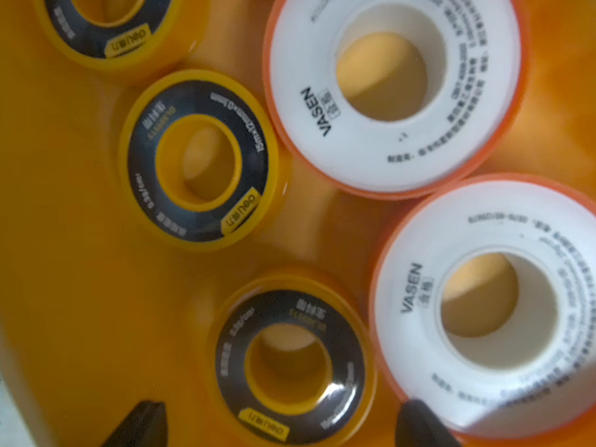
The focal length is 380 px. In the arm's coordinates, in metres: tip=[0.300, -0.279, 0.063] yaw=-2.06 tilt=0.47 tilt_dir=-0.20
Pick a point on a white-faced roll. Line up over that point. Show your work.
White-faced roll: at (511, 382)
Spot straight below the gripper: (306, 351)
Gap right in the picture ≈ 0.059 m
Gap up in the picture ≈ 0.003 m
Picture right, in the arm's axes = (cos(yaw), sin(yaw)) = (cos(-2.06), sin(-2.06)) = (-0.470, -0.883)
Picture up, in the arm's axes = (-sin(yaw), cos(yaw)) = (0.883, -0.470)
Move = gap right × picture right + gap up × picture up = 0.059 × (-0.470, -0.883) + 0.003 × (0.883, -0.470) = (-0.025, -0.054) m
New position = tip + move = (0.300, -0.279) + (-0.025, -0.054) = (0.275, -0.333) m
Length of the move = √((-0.025)² + (-0.054)²) = 0.060 m
Lined up already (within 0.02 m)? 0.060 ≥ 0.02, so no
